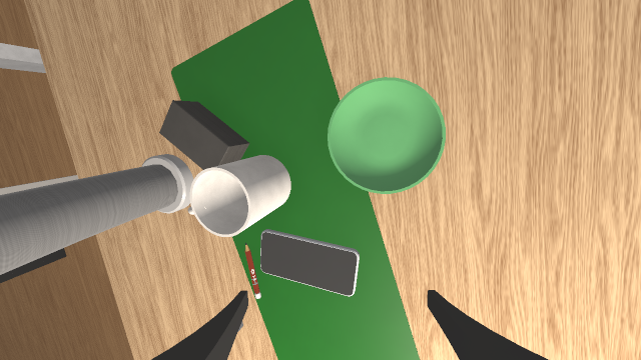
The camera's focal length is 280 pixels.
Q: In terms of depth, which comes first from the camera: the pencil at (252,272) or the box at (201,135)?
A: box
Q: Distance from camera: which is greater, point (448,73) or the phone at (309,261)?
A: phone at (309,261)
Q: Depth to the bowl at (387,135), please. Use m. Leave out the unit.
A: 0.316
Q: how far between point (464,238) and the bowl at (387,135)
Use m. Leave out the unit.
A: 0.147
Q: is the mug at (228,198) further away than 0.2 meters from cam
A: yes
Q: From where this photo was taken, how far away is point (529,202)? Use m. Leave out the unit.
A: 0.291
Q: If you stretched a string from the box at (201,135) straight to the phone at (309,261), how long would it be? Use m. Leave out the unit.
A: 0.215
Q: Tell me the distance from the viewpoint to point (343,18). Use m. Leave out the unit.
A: 0.310
